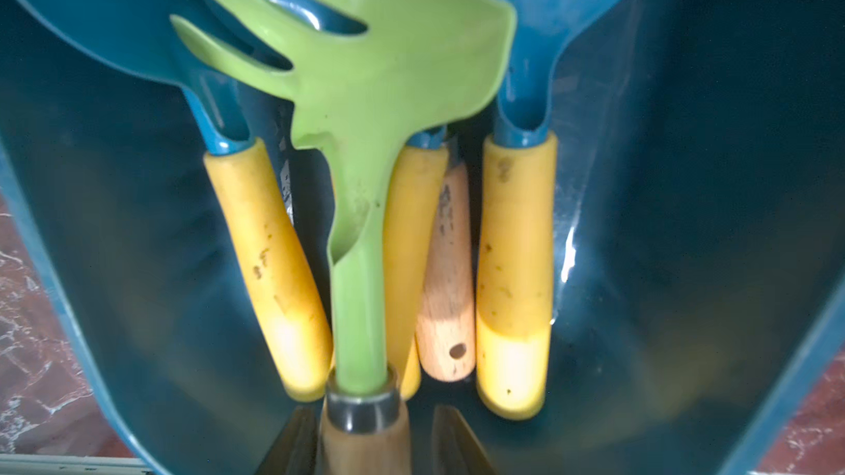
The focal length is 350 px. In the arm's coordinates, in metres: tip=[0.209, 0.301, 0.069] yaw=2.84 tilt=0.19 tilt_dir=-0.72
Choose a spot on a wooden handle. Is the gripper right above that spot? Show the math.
Wooden handle: at (445, 320)
Where the gripper would land: (399, 300)
Gap right in the image ≈ 0.018 m
Gap up in the image ≈ 0.011 m, after correcting for the viewing angle (in raw pixels, the point is below the landing spot)
Image right, in the arm's axes = (cos(yaw), sin(yaw)) = (cos(2.84), sin(2.84)) = (-0.955, 0.297)
Image up, in the arm's axes = (-sin(yaw), cos(yaw)) = (-0.297, -0.955)
Move = gap right · image right + gap up · image up = 0.018 · (-0.955, 0.297) + 0.011 · (-0.297, -0.955) = (-0.020, -0.005) m
Goal = tip + move = (0.209, 0.301) + (-0.020, -0.005) = (0.189, 0.296) m
Distance to move = √((-0.020)² + (-0.005)²) = 0.021 m
Lined up (within 0.02 m)? 0.021 ≥ 0.02, so no
